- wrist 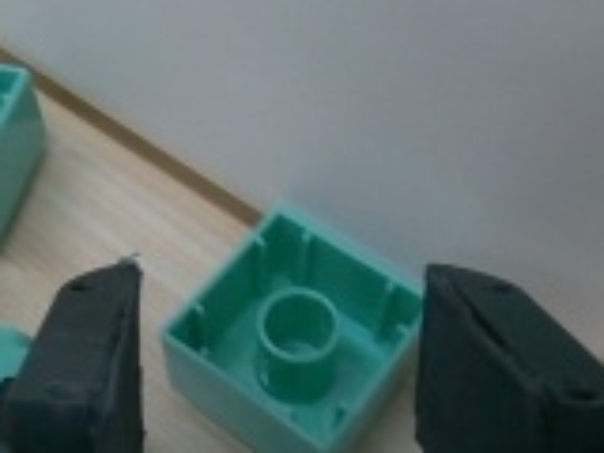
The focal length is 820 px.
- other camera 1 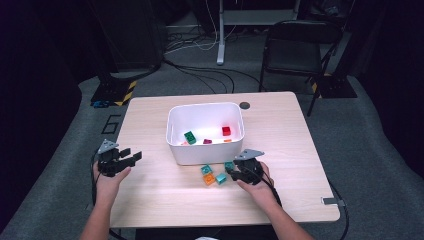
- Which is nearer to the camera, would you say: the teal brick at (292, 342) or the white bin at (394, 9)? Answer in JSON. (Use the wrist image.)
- {"value": "white bin"}
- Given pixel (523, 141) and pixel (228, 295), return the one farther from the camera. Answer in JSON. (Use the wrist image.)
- {"value": "pixel (228, 295)"}
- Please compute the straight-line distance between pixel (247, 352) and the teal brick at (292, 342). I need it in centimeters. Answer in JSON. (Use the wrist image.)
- {"value_cm": 0.8}
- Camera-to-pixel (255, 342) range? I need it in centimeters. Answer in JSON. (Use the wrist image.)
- {"value_cm": 13.9}
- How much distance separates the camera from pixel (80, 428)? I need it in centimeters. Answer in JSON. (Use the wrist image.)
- {"value_cm": 6.8}
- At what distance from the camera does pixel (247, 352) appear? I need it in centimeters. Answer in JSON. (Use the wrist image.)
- {"value_cm": 13.8}
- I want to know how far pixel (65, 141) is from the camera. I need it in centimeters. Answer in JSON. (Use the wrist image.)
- {"value_cm": 17.6}
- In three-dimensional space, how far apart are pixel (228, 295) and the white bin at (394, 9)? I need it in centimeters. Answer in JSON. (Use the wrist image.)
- {"value_cm": 5.5}
